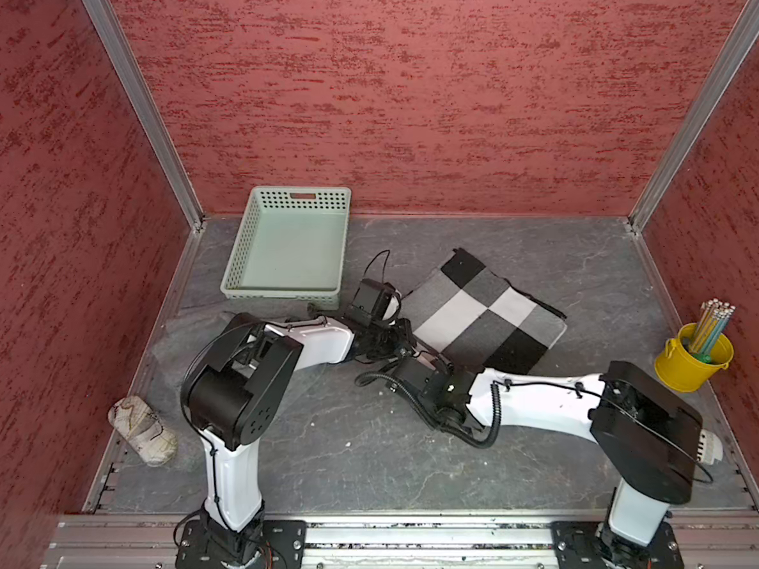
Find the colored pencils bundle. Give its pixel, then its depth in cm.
(713, 316), 84.8 cm
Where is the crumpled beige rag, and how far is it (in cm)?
(146, 433), 83.8 cm
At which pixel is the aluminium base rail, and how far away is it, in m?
(73, 546), 0.768 m
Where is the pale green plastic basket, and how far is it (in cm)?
(289, 243), 119.6 cm
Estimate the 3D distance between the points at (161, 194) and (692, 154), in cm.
124.8
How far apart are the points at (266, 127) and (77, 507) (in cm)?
82.4
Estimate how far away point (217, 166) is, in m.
1.141
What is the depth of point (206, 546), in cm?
74.9
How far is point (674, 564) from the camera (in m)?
0.743
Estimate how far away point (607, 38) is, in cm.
89.3
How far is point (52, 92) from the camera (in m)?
0.752
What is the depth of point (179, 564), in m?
0.735
